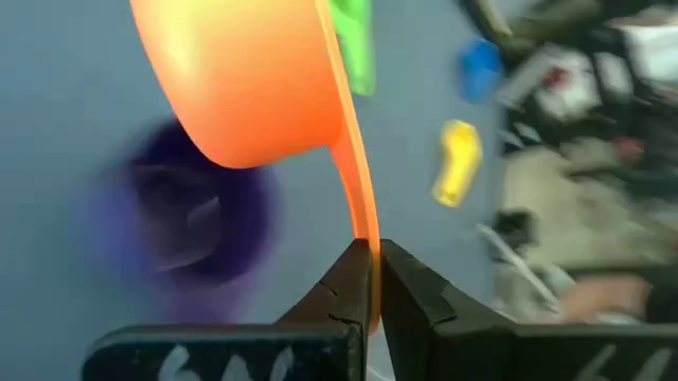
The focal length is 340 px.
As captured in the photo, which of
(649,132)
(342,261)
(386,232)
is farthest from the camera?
(649,132)

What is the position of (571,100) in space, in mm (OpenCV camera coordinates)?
(548, -224, 811)

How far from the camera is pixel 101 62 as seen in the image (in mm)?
205

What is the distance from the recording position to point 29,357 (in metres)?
0.156

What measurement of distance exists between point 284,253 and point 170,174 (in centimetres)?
9.7

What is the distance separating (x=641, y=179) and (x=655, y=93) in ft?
0.667

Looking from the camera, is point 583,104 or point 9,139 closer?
point 9,139

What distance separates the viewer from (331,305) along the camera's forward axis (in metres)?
0.065

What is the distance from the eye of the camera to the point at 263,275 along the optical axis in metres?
0.243

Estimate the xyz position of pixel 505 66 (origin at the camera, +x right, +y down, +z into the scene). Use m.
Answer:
(0.350, -0.273, 0.727)

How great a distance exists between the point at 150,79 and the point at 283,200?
0.122 meters

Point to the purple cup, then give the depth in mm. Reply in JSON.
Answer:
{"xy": [191, 212], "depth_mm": 220}

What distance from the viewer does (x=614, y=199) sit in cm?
76.2

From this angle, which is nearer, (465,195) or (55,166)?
(55,166)

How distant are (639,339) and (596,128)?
36.49 inches

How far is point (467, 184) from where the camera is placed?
1.562 ft

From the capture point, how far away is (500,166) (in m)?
0.579

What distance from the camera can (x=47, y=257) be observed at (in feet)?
0.550
